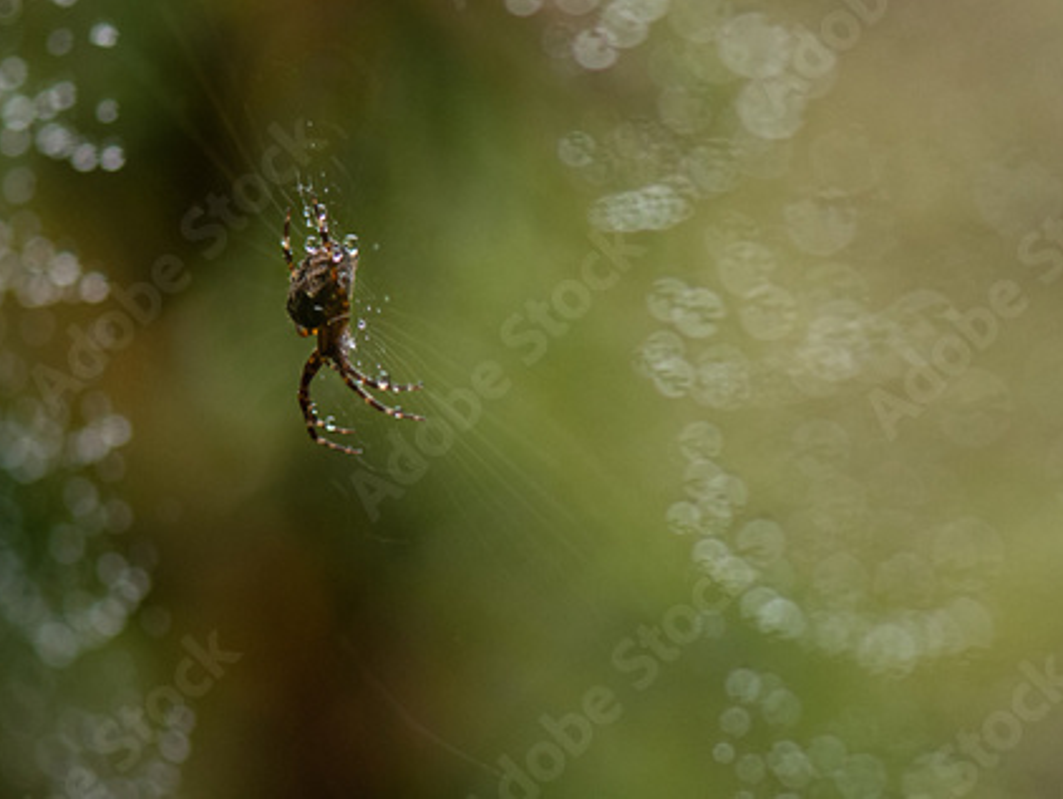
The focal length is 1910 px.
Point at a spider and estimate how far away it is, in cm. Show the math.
Location: (331, 323)
Opposite edges: (313, 197), (358, 452)
Span in the image = sqrt((358 - 313)**2 + (452 - 197)**2) = 259 px
Physical span ~ 2.1 cm
Depth = focal length * physical span / span in the image = 1910 * 2.1 / 259 = 15.5 cm
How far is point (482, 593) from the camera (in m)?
0.19
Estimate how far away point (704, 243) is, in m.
0.20
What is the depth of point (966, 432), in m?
0.22
